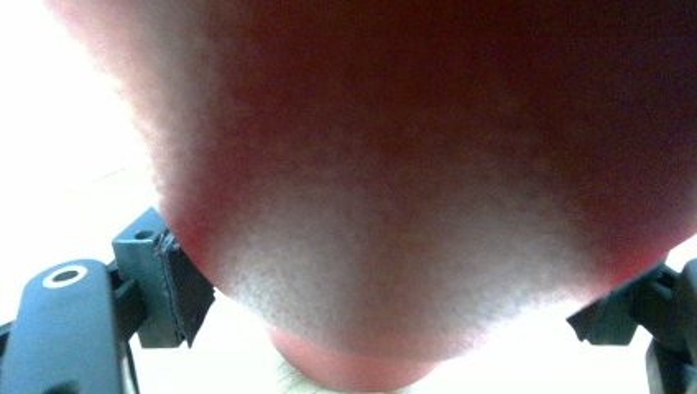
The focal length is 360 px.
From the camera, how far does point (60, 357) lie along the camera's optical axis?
0.163 ft

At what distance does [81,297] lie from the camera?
60 millimetres

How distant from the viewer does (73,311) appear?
57 mm

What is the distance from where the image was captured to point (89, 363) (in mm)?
49

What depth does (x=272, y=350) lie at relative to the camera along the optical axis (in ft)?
0.383

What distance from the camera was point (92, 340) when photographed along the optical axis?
52 mm

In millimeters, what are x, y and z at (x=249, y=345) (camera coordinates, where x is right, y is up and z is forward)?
(-33, -49, 117)

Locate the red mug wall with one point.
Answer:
(411, 189)

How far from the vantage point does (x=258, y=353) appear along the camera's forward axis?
0.381 feet

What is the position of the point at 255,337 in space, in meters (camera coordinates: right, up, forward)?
(-0.031, -0.047, 0.120)

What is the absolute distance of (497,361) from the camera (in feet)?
0.390
